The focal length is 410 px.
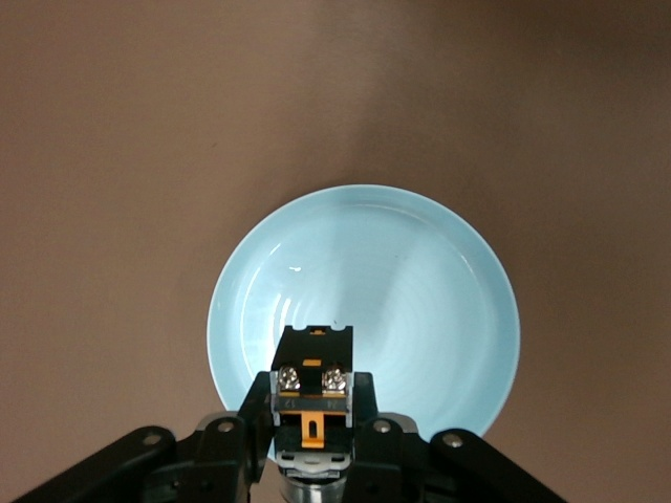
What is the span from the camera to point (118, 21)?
0.797 ft

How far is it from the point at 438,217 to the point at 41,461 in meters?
0.306

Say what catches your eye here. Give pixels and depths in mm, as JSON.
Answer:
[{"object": "blue plate", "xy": [440, 272], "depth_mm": 248}, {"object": "orange switch", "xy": [311, 389], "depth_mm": 132}]

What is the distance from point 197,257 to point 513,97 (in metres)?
0.218

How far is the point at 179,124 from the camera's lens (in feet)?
0.816

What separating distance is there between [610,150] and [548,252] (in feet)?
0.236

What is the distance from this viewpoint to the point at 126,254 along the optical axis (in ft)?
0.844

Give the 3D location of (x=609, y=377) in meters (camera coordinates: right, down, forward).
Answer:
(0.176, 0.079, 0.262)

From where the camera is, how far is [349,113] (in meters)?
0.247

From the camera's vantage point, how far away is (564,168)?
0.249 metres

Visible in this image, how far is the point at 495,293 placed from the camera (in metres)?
0.243

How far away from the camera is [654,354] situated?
0.260 m

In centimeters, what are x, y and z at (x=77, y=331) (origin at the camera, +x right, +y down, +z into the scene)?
(-17.1, 4.9, 26.3)

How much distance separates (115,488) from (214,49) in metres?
0.235

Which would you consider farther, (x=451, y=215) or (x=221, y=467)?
(x=451, y=215)

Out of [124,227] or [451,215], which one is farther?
[124,227]

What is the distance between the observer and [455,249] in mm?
243

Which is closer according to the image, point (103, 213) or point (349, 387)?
point (349, 387)
